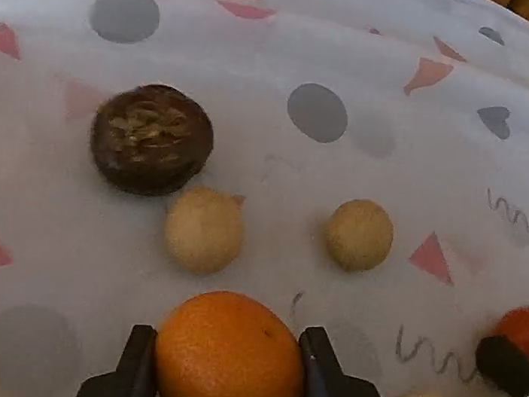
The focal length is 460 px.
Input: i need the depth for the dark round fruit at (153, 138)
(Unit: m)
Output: Approx. 0.151 m.
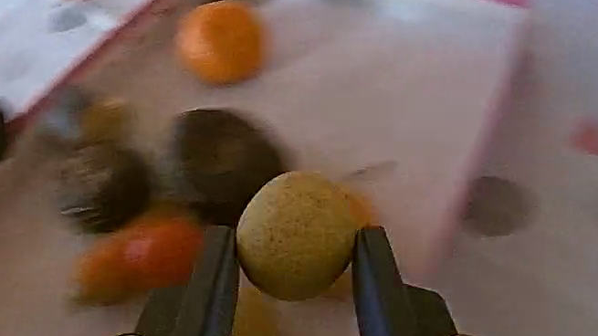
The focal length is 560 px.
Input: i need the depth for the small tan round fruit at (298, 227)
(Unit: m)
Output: Approx. 0.109 m.
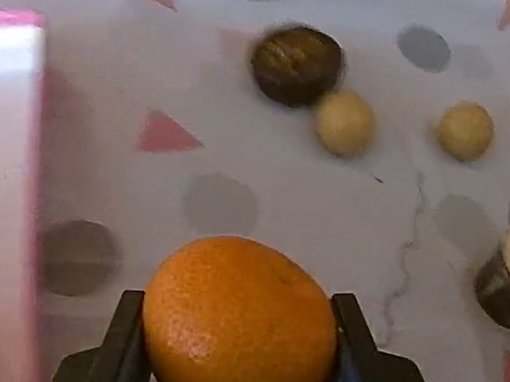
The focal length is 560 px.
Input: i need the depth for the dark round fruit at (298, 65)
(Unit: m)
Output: Approx. 0.239 m.
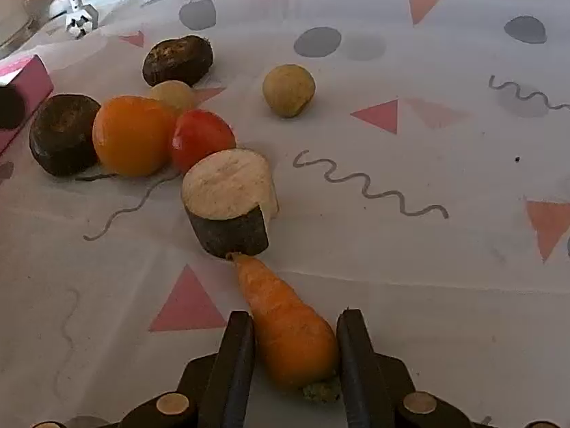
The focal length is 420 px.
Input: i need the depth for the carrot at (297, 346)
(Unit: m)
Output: Approx. 0.106 m.
